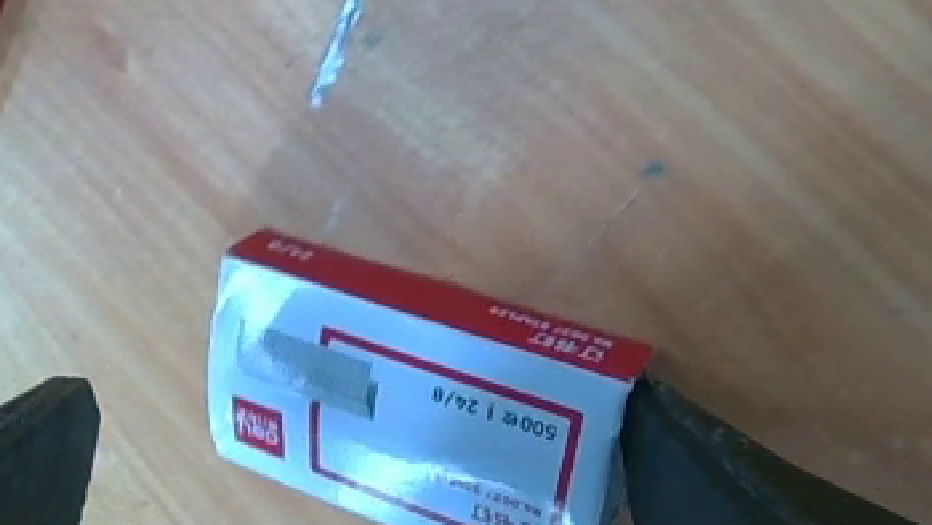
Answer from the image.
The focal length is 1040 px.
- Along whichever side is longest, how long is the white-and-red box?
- 7 cm.
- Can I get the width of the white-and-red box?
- 4 cm.
